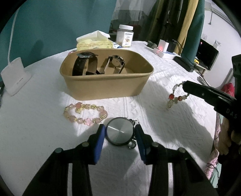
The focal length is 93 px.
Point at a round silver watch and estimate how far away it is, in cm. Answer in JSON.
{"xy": [119, 130], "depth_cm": 11.9}
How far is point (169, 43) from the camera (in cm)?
36.4
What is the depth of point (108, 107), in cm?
15.6
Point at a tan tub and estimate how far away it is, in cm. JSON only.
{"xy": [105, 89], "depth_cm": 14.5}
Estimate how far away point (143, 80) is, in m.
0.15
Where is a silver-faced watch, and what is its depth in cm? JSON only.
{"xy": [116, 61], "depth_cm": 20.6}
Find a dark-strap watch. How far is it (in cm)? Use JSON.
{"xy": [84, 63], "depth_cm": 12.6}
